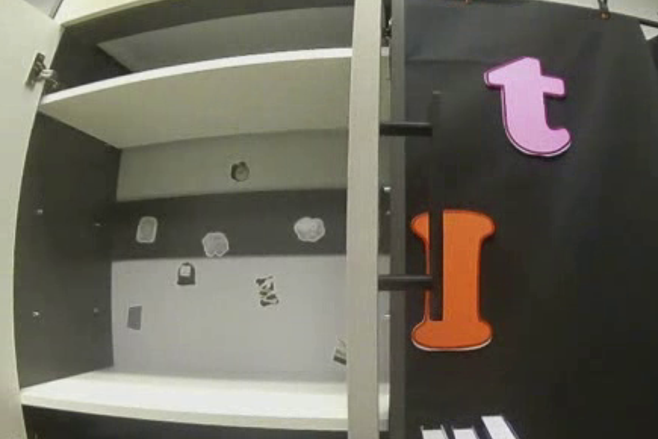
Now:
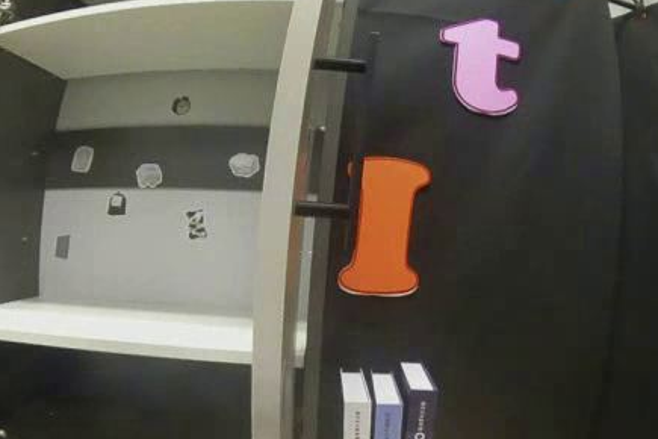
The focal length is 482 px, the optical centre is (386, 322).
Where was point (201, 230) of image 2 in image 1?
[273, 297]
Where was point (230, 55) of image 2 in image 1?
[283, 117]
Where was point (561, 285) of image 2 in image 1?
[635, 322]
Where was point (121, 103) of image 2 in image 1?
[179, 171]
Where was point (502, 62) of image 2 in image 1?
[550, 100]
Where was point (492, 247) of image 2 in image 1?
[563, 290]
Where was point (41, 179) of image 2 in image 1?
[106, 251]
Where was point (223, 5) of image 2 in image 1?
[268, 70]
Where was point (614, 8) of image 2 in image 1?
[647, 30]
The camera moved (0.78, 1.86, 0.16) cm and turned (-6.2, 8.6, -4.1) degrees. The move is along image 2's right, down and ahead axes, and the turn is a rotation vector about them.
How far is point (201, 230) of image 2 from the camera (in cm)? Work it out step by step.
Same point in image 1: (273, 297)
Lens distortion: too large to triangulate
Estimated depth ≈ 71.8 cm
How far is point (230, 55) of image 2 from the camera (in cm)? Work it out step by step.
Same point in image 1: (283, 117)
Lens distortion: too large to triangulate
Estimated depth ≈ 60.5 cm
